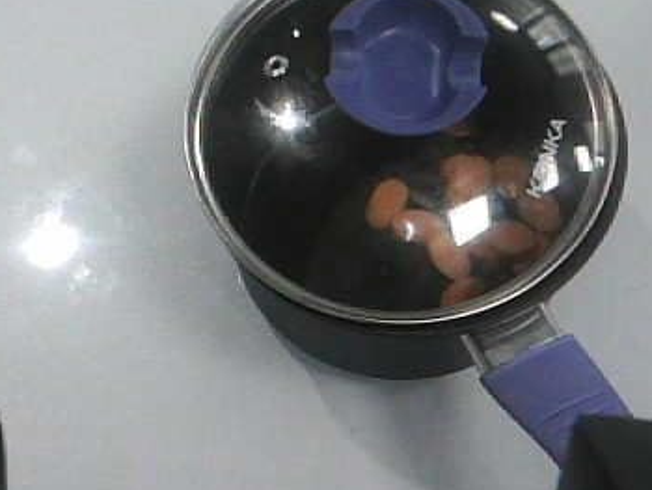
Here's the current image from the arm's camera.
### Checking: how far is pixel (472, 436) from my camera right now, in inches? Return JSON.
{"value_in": 16.3}

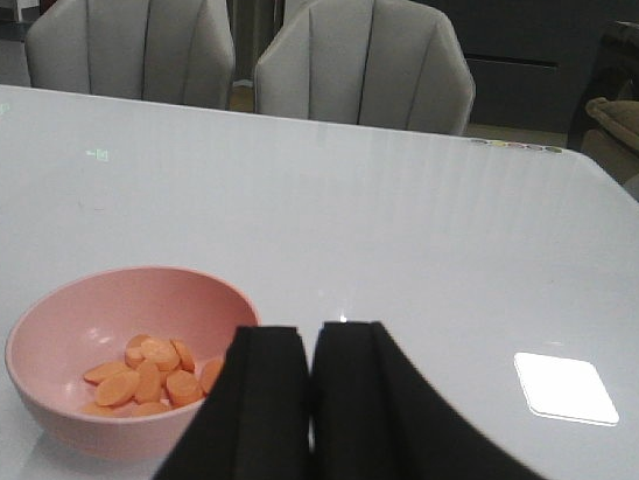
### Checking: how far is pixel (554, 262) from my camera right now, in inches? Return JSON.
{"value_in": 22.5}

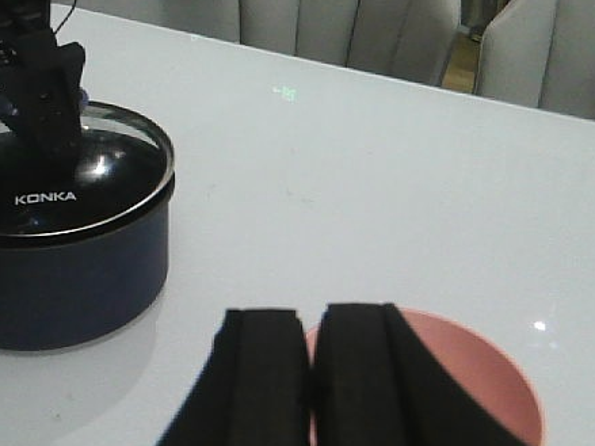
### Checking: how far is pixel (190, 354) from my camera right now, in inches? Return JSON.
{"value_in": 17.7}

